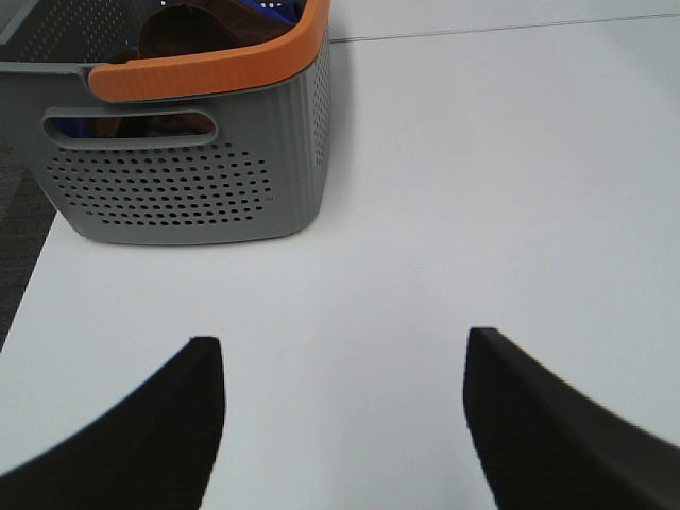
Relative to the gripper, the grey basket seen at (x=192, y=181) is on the left.
